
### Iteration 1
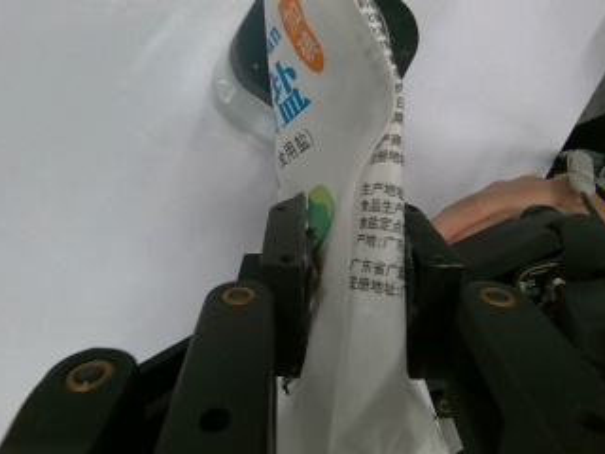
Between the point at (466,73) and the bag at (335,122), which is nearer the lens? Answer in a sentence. Between the bag at (335,122) and the point at (466,73), the one more in the foreground is the bag at (335,122).
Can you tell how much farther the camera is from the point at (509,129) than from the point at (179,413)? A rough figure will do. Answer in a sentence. From the camera, the point at (509,129) is more distant than the point at (179,413) by 0.28 metres.
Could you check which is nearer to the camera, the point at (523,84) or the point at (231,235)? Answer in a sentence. Weighing the point at (523,84) against the point at (231,235) for camera distance, the nearer is the point at (231,235).

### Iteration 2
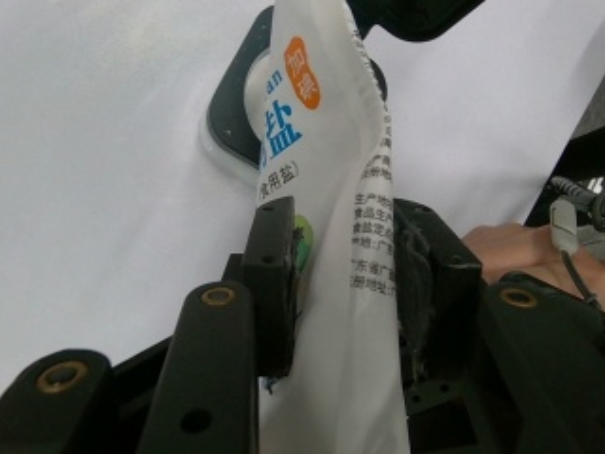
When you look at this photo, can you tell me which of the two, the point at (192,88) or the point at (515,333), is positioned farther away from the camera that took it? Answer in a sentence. As for the point at (192,88) and the point at (515,333), the farther away is the point at (192,88).
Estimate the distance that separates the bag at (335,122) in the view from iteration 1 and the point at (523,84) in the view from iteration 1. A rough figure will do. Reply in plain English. Straight-line distance, the bag at (335,122) in the view from iteration 1 to the point at (523,84) in the view from iteration 1: 0.30 metres.
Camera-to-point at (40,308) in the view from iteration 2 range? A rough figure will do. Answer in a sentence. Measured from the camera, the point at (40,308) in the view from iteration 2 is 0.23 metres away.
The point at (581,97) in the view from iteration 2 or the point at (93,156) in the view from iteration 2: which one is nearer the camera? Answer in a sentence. Between the point at (581,97) in the view from iteration 2 and the point at (93,156) in the view from iteration 2, the one closer to the camera is the point at (93,156) in the view from iteration 2.
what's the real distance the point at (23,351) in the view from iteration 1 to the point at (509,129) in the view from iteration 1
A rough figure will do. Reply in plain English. Straight-line distance, the point at (23,351) in the view from iteration 1 to the point at (509,129) in the view from iteration 1: 0.37 metres.
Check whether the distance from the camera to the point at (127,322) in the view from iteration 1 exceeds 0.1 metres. yes
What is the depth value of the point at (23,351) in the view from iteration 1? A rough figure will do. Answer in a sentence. The scene depth at the point at (23,351) in the view from iteration 1 is 0.22 metres.
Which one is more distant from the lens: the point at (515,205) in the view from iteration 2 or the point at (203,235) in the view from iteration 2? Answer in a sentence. For the point at (515,205) in the view from iteration 2 versus the point at (203,235) in the view from iteration 2, the deeper object is the point at (515,205) in the view from iteration 2.
